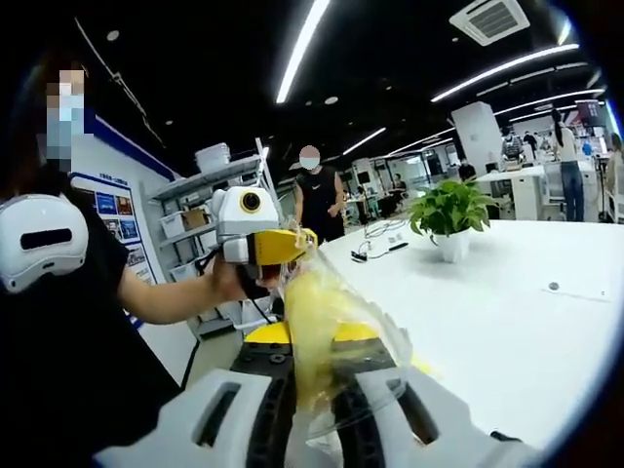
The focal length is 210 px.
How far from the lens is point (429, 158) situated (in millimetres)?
4938

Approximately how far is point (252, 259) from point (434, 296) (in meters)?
0.592

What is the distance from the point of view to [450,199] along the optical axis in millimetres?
589

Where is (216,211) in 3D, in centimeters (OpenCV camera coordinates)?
(-12.2, -2.3, 23.8)

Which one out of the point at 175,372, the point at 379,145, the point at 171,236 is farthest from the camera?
the point at 379,145

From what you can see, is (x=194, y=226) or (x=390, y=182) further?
(x=390, y=182)

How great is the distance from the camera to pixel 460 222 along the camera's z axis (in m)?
0.594

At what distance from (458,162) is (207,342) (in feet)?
22.116

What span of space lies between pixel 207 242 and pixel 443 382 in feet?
12.670

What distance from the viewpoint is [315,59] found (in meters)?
1.885

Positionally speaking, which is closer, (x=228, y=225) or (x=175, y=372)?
(x=228, y=225)

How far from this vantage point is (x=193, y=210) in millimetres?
1978

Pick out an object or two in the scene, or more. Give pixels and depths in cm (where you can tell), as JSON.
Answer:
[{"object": "white table", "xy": [507, 312]}, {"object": "potted green plant", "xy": [450, 219], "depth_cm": 61.4}]

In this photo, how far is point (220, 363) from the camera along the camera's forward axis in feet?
4.972

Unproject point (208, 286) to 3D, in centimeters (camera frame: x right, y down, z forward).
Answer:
(-16.6, 8.9, 28.4)

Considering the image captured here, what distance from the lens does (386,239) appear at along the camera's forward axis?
1.290 metres

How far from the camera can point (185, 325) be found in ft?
6.167

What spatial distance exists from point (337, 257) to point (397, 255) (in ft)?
1.372
